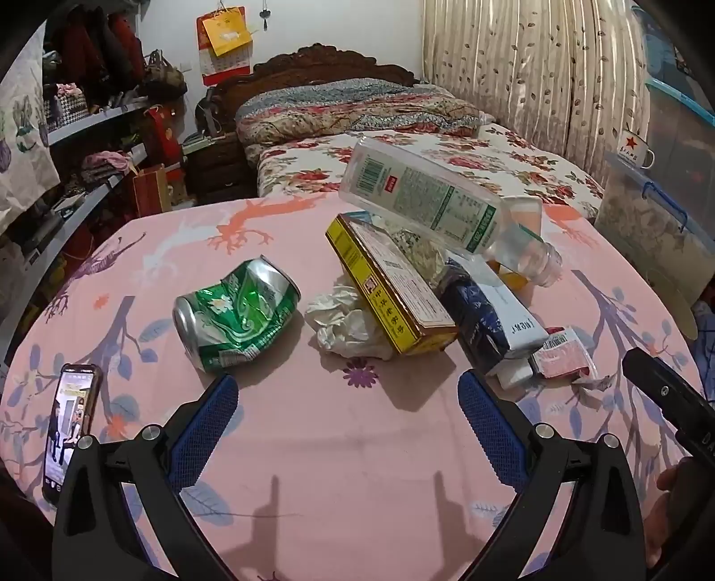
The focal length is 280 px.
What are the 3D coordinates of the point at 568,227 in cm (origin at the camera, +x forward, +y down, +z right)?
(41.9, -15.0, 45.2)

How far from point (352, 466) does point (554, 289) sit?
308 millimetres

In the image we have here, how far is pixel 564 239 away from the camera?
1.241 ft

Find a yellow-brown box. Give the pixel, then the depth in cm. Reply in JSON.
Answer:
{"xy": [389, 286], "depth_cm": 17.2}

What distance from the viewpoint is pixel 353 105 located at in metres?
1.36

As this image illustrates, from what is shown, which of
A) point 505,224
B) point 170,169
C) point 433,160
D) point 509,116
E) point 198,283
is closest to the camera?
point 505,224

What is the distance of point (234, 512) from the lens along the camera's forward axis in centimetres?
12.7

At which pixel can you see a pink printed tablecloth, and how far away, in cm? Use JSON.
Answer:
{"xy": [340, 447], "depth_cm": 16.6}

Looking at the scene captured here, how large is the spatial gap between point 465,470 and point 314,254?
27.2cm

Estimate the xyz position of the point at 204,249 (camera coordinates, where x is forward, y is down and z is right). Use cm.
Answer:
(34.0, -7.1, -20.4)

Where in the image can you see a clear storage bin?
(657, 224)

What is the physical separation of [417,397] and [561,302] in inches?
8.97

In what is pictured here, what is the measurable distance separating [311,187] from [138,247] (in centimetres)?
44.3

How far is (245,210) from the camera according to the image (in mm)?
433

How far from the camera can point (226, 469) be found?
149 mm

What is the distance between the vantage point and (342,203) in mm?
439

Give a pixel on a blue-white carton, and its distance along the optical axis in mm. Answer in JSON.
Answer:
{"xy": [492, 322], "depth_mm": 180}

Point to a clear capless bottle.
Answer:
(443, 206)

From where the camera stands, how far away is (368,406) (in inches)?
7.36

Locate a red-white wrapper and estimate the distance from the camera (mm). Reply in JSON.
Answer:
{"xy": [565, 355], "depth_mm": 196}

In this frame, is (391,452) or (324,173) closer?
(391,452)

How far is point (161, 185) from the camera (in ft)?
3.83

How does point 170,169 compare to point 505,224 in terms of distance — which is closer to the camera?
point 505,224
